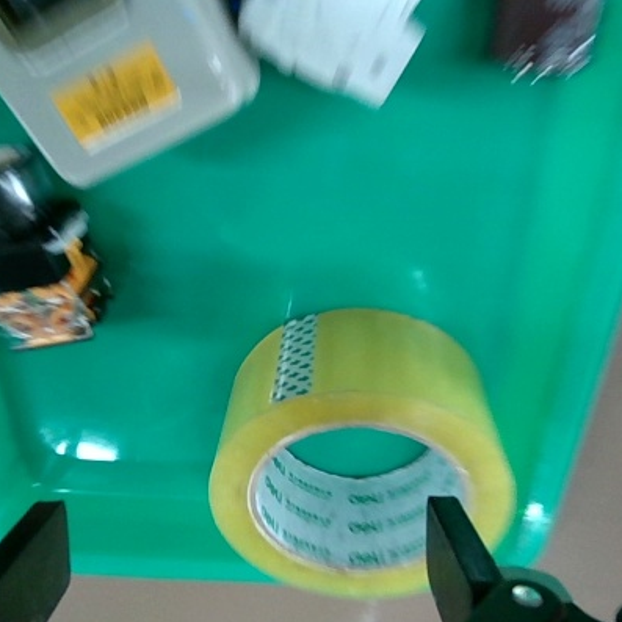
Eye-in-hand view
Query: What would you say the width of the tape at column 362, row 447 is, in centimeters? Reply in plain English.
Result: 9.6 centimetres or so.
